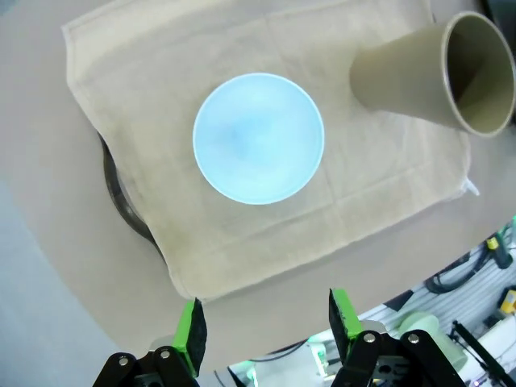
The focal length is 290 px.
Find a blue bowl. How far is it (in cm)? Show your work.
Pixel: (259, 128)
Edges: (258, 73), (258, 204)
Size in the image = 204 - 73 = 131 px
Real size ≈ 11.5 cm
Depth = focal length * real size / size in the image = 290 * 11.5 / 131 = 25.5 cm
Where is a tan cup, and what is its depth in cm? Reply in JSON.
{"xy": [445, 74], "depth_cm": 13.5}
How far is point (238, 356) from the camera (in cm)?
40.1
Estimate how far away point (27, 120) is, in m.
0.258
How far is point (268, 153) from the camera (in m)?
0.278
